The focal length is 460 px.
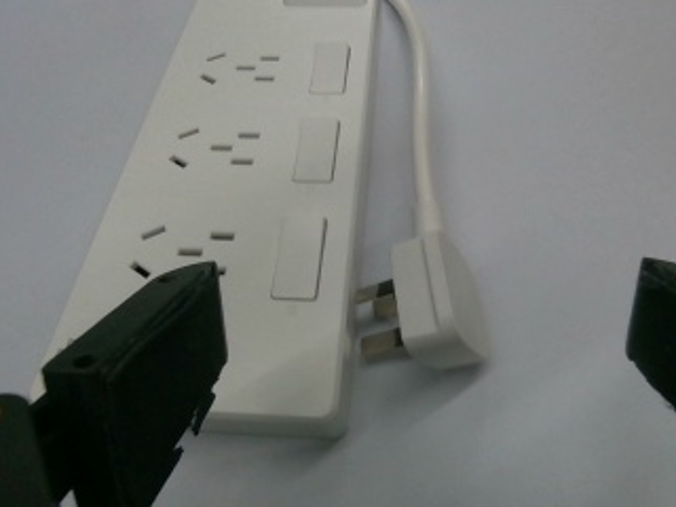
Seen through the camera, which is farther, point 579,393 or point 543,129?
point 543,129

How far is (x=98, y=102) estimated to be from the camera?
23.1 cm

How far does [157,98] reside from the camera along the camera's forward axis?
0.626 feet

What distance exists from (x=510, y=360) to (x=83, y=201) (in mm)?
180

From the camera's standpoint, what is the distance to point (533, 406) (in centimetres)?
13.9

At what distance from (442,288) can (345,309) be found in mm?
30

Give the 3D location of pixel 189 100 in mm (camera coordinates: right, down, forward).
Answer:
(-59, -61, 188)

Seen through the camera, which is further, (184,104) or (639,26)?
(639,26)

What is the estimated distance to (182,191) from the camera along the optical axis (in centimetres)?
16.4

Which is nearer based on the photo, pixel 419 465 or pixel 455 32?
pixel 419 465

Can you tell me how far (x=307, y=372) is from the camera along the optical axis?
128 millimetres

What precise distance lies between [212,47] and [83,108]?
0.074 meters

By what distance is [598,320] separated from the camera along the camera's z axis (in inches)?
5.92

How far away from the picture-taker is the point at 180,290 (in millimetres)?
81

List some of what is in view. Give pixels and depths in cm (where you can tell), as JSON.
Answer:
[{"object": "power strip", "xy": [237, 201], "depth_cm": 15.9}, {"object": "plug", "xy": [438, 303], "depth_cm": 12.3}, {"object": "cord", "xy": [417, 117]}]

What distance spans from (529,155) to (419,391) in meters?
0.111

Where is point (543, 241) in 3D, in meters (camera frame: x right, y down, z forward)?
(0.078, -0.004, 0.168)

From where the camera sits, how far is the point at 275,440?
14.4 cm
